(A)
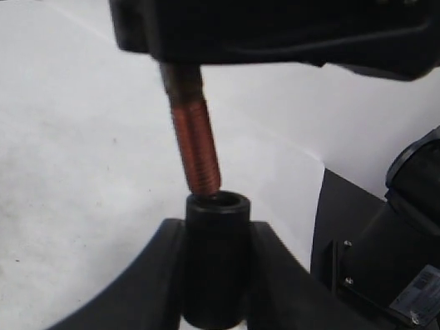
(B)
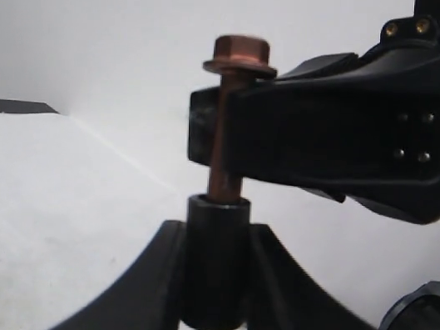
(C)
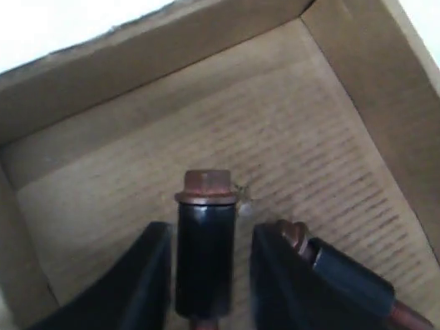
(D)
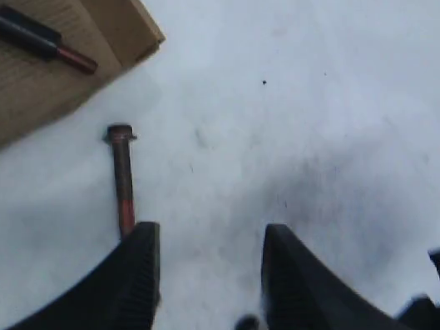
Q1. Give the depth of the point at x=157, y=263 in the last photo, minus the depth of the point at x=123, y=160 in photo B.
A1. -25.1 inches

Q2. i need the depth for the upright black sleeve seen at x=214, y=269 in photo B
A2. 4.2 inches

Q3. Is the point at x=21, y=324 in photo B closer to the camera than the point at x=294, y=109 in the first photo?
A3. yes

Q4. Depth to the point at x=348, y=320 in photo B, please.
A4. 2.9 inches

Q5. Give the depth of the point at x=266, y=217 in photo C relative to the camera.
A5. 6.5 inches

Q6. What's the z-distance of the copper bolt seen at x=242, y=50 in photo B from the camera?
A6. 4.1 inches

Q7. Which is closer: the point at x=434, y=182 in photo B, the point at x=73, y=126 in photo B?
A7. the point at x=434, y=182 in photo B

